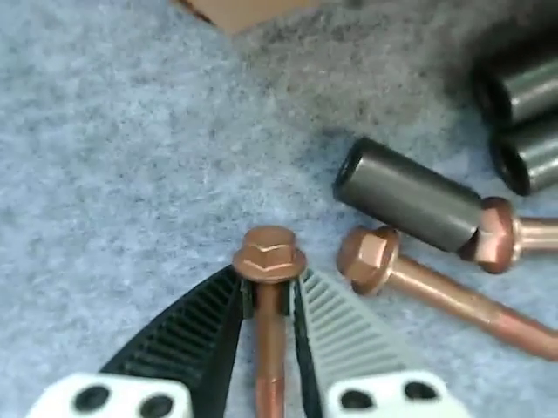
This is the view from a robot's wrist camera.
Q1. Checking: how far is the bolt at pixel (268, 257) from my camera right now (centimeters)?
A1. The camera sees the bolt at pixel (268, 257) at a depth of 10.7 cm.

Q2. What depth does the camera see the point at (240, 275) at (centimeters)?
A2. Measured from the camera, the point at (240, 275) is 10.9 cm away.

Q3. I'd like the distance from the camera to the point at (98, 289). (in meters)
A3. The distance between the lens and the point at (98, 289) is 0.124 m.

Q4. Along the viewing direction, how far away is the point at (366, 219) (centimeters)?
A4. Measured from the camera, the point at (366, 219) is 11.3 cm away.

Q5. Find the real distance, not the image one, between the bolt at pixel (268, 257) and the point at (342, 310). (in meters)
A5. distance from the bolt at pixel (268, 257) to the point at (342, 310) is roughly 0.024 m

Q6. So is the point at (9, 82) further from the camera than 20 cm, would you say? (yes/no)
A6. No

